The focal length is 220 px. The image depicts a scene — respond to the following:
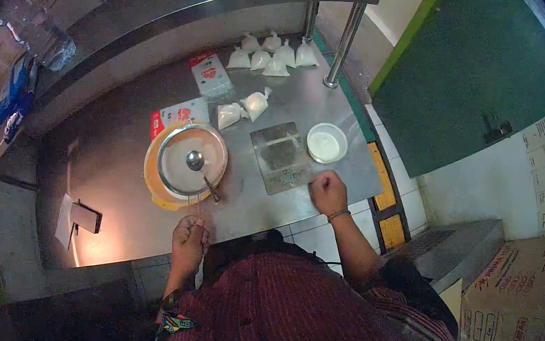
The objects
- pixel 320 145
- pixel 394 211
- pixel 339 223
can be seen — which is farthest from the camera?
pixel 394 211

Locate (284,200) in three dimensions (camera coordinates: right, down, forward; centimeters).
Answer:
(3.3, 8.1, 57.8)

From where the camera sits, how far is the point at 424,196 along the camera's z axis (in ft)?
4.12

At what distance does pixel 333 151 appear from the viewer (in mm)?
571

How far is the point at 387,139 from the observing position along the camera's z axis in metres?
1.41

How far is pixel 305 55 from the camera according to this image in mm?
677

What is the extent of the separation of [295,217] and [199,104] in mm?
456

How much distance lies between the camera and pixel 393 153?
4.486 ft

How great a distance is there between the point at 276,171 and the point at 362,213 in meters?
1.03

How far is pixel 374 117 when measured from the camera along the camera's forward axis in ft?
4.83

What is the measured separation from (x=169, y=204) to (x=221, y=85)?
0.42 meters

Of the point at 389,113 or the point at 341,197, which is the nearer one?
the point at 341,197

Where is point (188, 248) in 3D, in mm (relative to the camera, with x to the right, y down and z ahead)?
(-164, 152, 377)

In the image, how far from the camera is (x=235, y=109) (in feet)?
1.97

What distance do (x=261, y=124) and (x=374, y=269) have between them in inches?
19.33

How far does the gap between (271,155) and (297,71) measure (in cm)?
32.7

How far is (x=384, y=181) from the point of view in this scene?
1.37 metres

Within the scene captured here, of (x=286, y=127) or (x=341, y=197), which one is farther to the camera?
(x=286, y=127)

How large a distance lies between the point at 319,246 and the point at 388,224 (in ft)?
1.69

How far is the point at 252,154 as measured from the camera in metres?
0.60

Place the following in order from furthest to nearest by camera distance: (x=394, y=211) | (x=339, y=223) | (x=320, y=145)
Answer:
(x=394, y=211) > (x=320, y=145) > (x=339, y=223)

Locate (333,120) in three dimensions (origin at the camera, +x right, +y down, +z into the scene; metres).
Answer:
(0.191, -0.157, 0.643)
